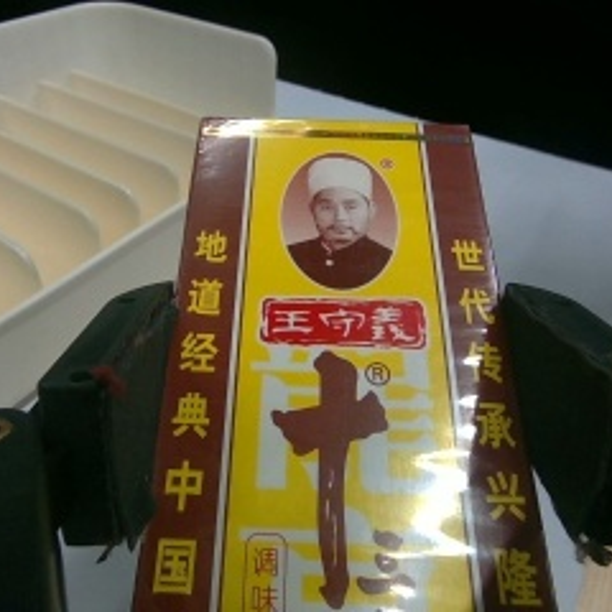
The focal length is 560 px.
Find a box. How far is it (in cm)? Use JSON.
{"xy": [342, 478], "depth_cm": 7.5}
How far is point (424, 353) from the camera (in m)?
0.09
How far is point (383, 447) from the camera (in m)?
0.08
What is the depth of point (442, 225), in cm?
9.8
